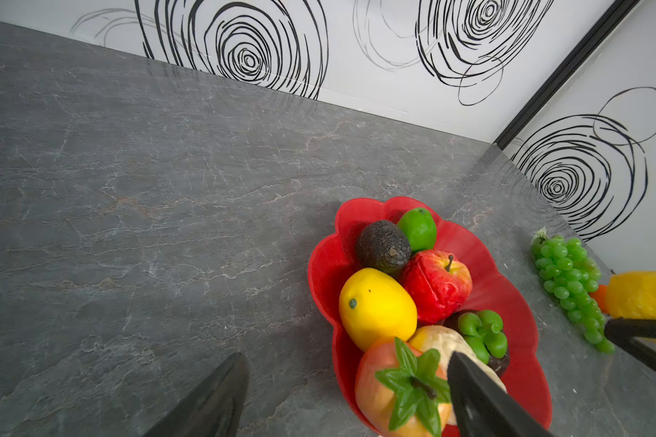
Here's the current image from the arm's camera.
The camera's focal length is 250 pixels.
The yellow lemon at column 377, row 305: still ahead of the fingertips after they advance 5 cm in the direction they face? Yep.
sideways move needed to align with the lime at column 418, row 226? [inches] 3 in right, roughly.
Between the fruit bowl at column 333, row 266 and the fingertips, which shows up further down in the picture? The fingertips are further down in the picture.
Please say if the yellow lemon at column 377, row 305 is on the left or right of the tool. For the yellow lemon at column 377, row 305, it's right.
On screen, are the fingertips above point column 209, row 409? Yep.
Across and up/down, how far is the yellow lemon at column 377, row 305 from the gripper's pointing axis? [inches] It's 1 in right and 2 in down.
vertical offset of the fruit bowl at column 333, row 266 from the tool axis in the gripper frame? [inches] In the gripper's own frame, the vertical correction needed to align with the fruit bowl at column 333, row 266 is 2 in down.
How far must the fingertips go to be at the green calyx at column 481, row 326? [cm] roughly 19 cm
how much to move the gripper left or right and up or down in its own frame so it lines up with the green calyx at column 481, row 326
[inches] The gripper should go 5 in right and 4 in down.
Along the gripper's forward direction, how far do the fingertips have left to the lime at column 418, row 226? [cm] Something like 19 cm.
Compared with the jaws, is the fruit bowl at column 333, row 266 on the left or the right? Left, as far as I can tell.
